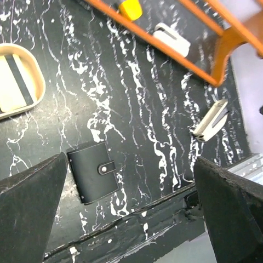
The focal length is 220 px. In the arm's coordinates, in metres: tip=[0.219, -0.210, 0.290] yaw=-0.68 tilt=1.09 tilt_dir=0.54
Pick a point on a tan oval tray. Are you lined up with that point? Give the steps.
Tan oval tray: pixel (40, 82)
Spot straight below the gripper: (46, 157)
Gap right in the image ≈ -0.023 m
Gap up in the image ≈ 0.123 m
Image right, in the arm's axes = (cos(yaw), sin(yaw)) = (cos(-0.68), sin(-0.68)) = (0.778, -0.629)
Image up, in the arm's axes = (-sin(yaw), cos(yaw)) = (0.629, 0.778)
Move = gap right · image right + gap up · image up = -0.023 · (0.778, -0.629) + 0.123 · (0.629, 0.778) = (0.059, 0.110) m
Target = tip + move = (0.219, -0.210) + (0.059, 0.110) = (0.278, -0.100) m
Length of the move = √(0.059² + 0.110²) = 0.125 m
Lined up (within 0.02 m)? 0.125 ≥ 0.02, so no
